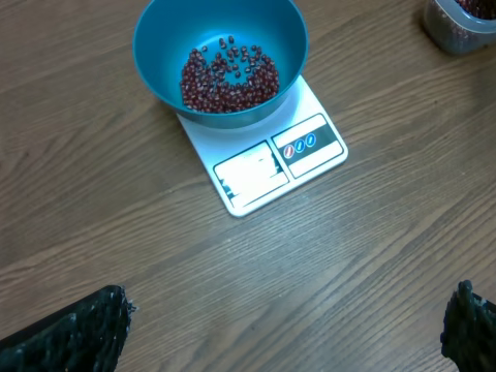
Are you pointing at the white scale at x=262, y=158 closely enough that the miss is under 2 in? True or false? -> false
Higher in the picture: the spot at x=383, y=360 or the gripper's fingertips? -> The gripper's fingertips are higher in the picture.
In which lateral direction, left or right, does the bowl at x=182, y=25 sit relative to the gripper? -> Left for the bowl at x=182, y=25.
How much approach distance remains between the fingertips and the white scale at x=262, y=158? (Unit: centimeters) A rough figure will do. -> Looks like 28 cm.
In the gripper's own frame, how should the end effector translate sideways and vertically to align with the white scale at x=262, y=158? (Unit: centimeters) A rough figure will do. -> Move the gripper 3 cm left and 6 cm down.
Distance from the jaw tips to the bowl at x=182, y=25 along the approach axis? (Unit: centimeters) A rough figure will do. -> It's 34 cm.
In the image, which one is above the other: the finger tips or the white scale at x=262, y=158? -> The white scale at x=262, y=158 appears above the finger tips in the image.
